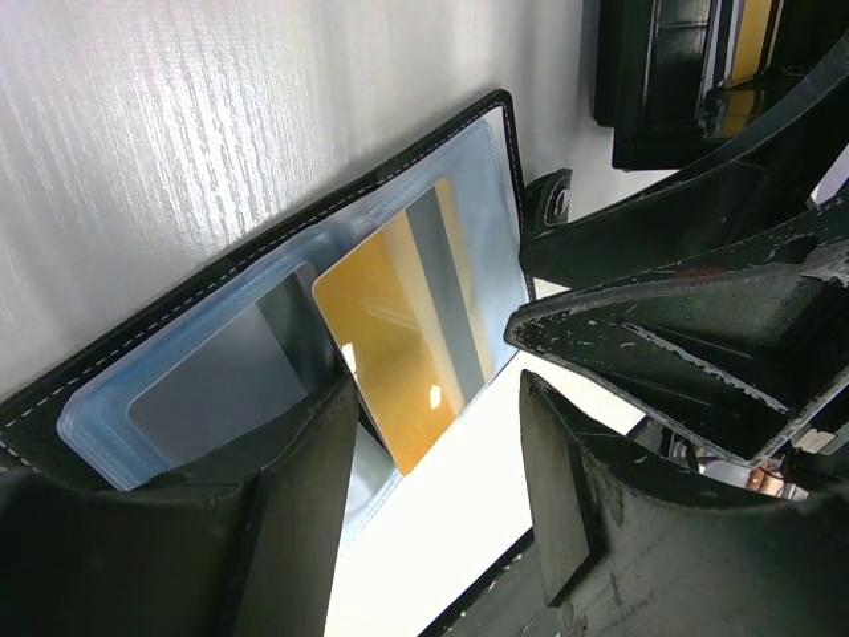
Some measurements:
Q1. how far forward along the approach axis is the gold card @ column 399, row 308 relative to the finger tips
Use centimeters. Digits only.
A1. 1.7

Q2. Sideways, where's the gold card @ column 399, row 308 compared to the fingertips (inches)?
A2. 0.4 to the left

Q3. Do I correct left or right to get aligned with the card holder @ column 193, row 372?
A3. left

